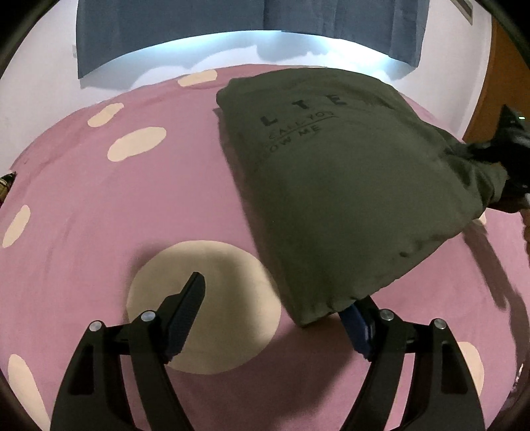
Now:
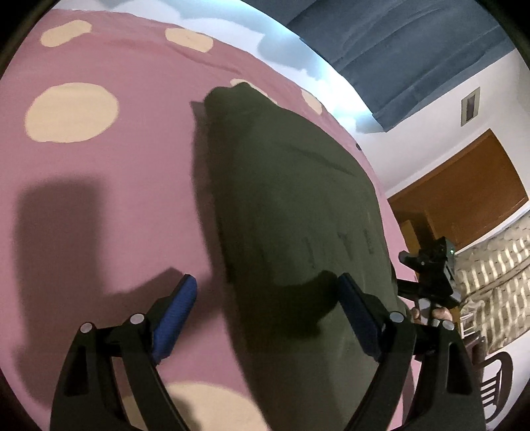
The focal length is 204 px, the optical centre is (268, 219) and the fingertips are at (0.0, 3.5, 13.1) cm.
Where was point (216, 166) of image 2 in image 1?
[237, 133]
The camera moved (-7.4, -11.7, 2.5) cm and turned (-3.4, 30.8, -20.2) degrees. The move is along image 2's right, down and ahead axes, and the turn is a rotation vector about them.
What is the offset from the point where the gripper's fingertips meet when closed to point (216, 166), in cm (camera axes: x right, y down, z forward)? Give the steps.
In image 1: (237, 133)
Lens distortion: too large to triangulate
Depth by eye ≈ 16.2 cm
Right of the camera ≈ -4.3 cm
Down from the camera ≈ -4.4 cm
Offset = (right, down, depth) - fingertips = (-4.3, -4.4, 16.2) - (0.0, 3.5, 13.1) = (-4.3, -7.9, 3.1) cm
Would the fingertips close on that exact spot? no
